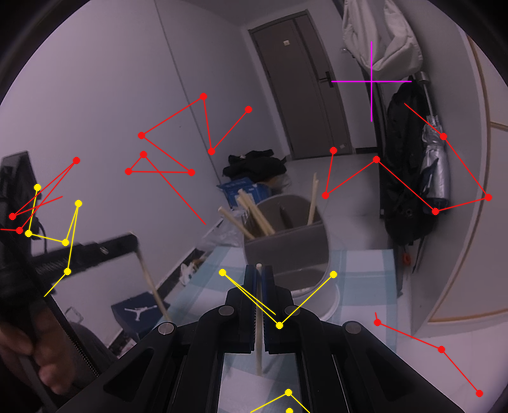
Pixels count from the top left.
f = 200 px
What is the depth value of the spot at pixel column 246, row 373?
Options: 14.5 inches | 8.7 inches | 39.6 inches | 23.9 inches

8.7 inches

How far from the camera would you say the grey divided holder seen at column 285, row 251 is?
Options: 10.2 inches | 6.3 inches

10.2 inches

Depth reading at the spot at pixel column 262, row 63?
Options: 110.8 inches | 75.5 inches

75.5 inches

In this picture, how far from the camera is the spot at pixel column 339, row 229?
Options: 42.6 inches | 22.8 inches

42.6 inches

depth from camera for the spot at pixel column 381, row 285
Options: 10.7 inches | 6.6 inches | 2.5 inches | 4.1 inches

10.7 inches

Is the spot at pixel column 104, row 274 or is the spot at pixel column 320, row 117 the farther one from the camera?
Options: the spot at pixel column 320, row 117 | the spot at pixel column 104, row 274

the spot at pixel column 320, row 117

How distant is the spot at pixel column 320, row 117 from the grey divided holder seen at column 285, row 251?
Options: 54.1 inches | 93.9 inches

93.9 inches

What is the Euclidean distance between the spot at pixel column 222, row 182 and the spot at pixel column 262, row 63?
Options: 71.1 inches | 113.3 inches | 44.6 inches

71.1 inches

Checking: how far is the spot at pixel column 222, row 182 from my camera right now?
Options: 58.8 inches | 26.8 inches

58.8 inches

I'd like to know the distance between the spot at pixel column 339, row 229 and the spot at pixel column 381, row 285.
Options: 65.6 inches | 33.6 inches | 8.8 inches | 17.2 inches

33.6 inches

